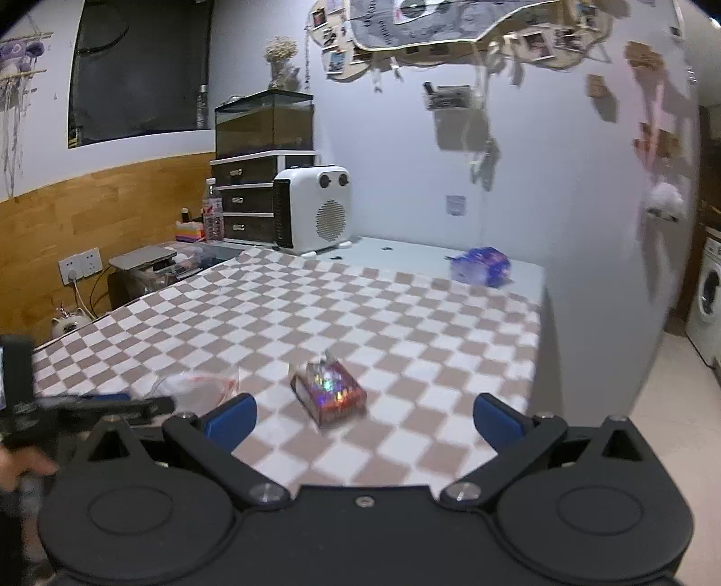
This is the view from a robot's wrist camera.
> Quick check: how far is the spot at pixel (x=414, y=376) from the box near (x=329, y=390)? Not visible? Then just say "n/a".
110 mm
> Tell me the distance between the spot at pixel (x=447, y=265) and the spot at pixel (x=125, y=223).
1118 mm
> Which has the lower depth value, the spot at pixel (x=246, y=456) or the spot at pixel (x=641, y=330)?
The spot at pixel (x=246, y=456)
